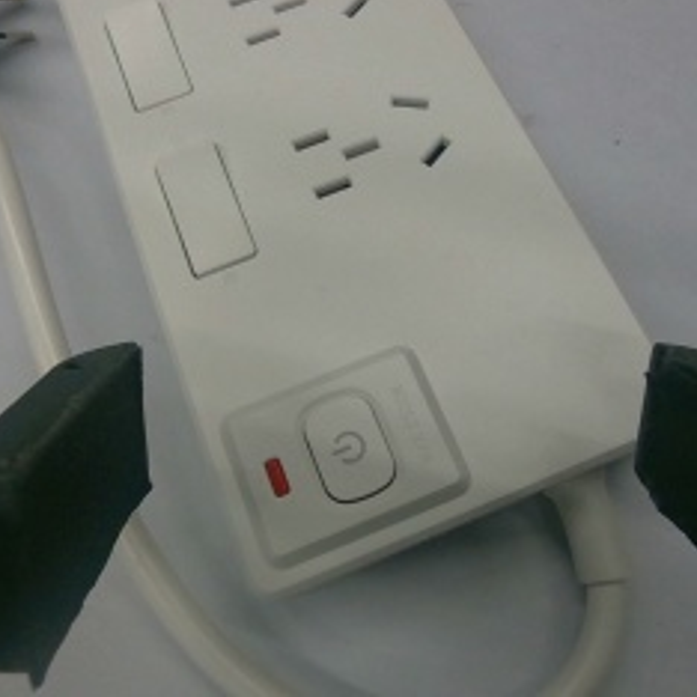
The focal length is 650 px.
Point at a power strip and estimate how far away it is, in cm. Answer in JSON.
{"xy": [409, 347], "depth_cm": 12.1}
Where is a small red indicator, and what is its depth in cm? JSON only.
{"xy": [275, 466], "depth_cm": 11.4}
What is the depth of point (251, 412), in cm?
11.8
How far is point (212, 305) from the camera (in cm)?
12.7
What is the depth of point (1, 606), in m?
0.064
